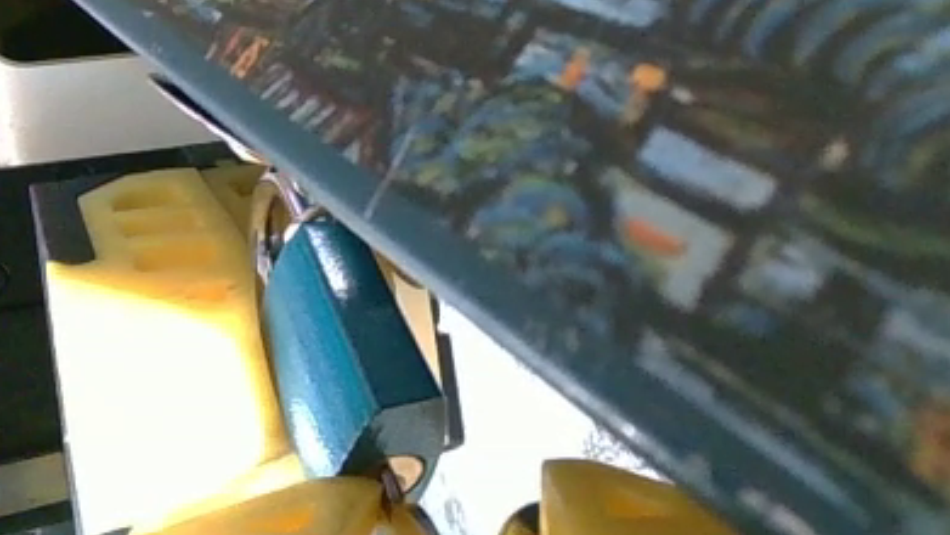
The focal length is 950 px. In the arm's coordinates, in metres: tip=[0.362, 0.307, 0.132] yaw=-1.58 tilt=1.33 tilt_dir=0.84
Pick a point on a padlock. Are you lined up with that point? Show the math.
Padlock: pixel (351, 351)
Spot straight below the gripper: (450, 502)
Gap right in the picture: about 0.002 m
Gap up in the picture: about 0.014 m
Picture right, in the arm's axes = (cos(yaw), sin(yaw)) = (cos(-1.58), sin(-1.58)) = (-0.009, -1.000)
Picture up, in the arm's axes = (-sin(yaw), cos(yaw)) = (1.000, -0.009)
Move = gap right * picture right + gap up * picture up = 0.002 * (-0.009, -1.000) + 0.014 * (1.000, -0.009) = (0.014, -0.002) m
New position = tip + move = (0.362, 0.307) + (0.014, -0.002) = (0.376, 0.305) m
Length of the move = sqrt(0.014^2 + (-0.002)^2) = 0.014 m
Lined up (within 0.02 m)? 0.014 < 0.02, so yes
